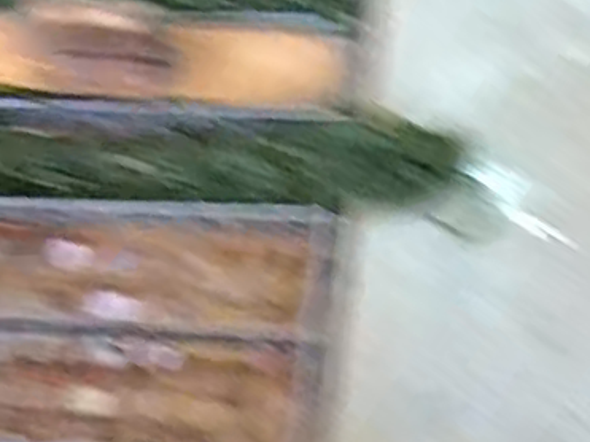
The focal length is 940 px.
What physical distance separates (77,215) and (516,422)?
229 mm

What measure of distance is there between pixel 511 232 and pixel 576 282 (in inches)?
1.40

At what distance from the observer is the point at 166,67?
0.483 m

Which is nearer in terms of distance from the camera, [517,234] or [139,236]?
[517,234]

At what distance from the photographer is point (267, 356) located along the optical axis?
403 millimetres

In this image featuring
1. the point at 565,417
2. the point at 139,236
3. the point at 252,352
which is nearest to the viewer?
the point at 565,417

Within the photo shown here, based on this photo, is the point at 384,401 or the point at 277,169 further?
the point at 277,169

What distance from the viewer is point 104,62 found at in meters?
0.482

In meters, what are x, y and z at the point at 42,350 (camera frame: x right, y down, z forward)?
(-0.118, 0.061, 0.440)

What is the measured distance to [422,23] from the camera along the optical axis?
0.465 metres

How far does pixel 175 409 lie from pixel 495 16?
24.4 cm

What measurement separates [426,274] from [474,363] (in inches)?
1.74

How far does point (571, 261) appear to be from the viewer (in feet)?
1.318

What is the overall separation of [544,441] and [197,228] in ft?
0.617

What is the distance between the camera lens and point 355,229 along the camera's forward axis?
1.371 ft

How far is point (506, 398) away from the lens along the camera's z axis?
0.377 metres

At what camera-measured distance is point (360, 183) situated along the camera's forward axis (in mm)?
430

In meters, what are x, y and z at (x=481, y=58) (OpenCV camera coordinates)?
(0.090, -0.078, 0.452)

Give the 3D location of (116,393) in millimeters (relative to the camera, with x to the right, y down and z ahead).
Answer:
(-81, 79, 425)

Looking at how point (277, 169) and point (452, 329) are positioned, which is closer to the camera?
point (452, 329)

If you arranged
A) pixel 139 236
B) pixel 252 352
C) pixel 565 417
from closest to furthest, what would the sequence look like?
pixel 565 417
pixel 252 352
pixel 139 236

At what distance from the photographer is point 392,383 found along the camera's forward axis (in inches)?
15.19

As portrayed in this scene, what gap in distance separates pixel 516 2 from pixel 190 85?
0.169 metres
